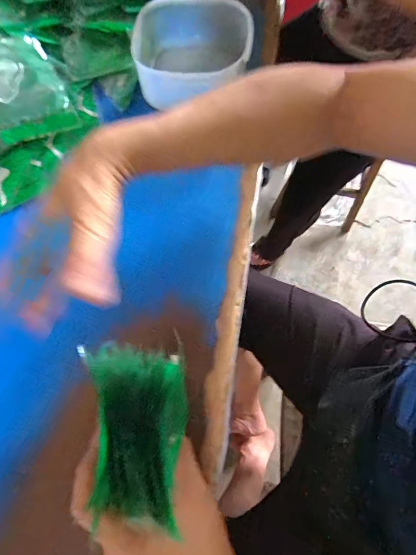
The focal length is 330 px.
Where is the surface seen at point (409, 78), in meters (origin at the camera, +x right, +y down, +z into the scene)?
(0.153, -0.152, 0.248)

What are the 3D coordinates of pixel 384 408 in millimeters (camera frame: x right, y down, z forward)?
(228, 170, 437)

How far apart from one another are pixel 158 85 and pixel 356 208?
2.864 feet

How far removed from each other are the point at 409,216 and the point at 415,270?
0.20 metres

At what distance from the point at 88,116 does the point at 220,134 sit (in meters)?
0.27

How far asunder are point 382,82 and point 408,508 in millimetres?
440

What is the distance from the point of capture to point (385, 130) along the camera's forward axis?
0.903 ft

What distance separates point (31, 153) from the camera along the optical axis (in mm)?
441

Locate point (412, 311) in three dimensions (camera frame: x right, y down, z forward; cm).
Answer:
(66.1, 10.7, 107.8)

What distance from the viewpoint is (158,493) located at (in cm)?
20.1

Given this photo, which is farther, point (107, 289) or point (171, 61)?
point (171, 61)

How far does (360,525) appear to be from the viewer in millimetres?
409

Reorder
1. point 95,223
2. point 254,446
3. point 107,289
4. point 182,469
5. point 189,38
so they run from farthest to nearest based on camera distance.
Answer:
point 254,446 → point 189,38 → point 182,469 → point 95,223 → point 107,289

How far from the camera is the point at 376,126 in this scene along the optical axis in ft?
0.91

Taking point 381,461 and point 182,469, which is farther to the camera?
point 381,461

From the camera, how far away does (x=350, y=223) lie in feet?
3.75

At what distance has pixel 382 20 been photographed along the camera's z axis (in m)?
0.58

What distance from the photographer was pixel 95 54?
51.4cm

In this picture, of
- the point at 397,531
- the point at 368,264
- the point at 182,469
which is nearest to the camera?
the point at 182,469

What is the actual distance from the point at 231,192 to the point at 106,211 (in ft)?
0.51

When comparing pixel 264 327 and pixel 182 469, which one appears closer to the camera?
pixel 182 469

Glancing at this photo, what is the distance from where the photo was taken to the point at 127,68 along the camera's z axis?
1.636 ft

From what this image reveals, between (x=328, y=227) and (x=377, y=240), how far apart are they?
175 mm
